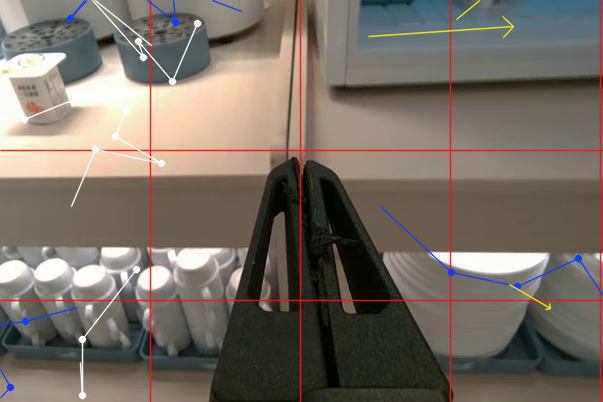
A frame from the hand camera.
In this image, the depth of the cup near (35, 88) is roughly 0.48 meters.
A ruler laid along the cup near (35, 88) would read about 0.08 meters.
